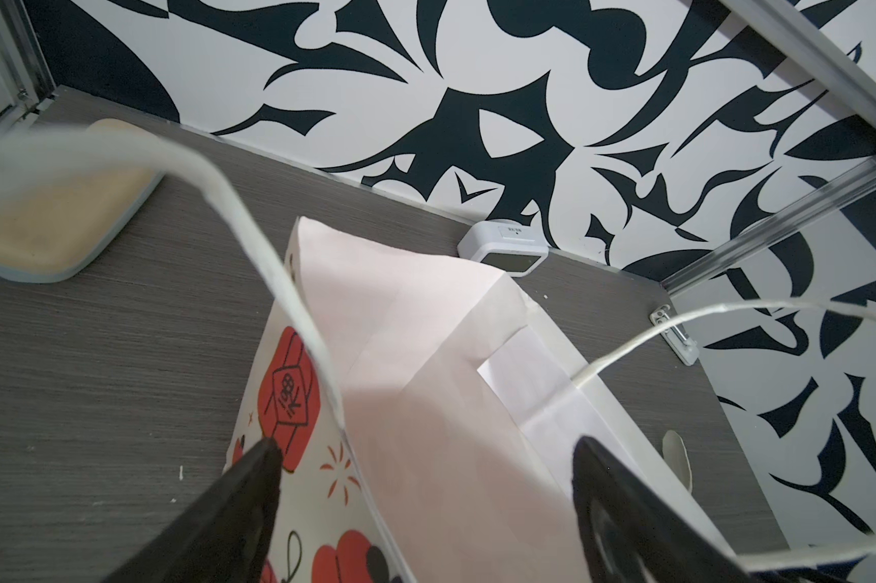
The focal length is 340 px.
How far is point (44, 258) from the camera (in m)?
0.286
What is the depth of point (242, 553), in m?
0.078
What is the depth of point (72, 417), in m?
0.271
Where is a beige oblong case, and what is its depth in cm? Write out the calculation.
Pixel: (39, 236)
Endpoints: (51, 183), (84, 267)
Apparent size = sqrt((84 - 51)**2 + (267 - 183)**2) = 90 px
True size ~ 7.7 cm
Distance from the camera = focal length * true size / apparent size = 340 * 7.7 / 90 = 29.1 cm
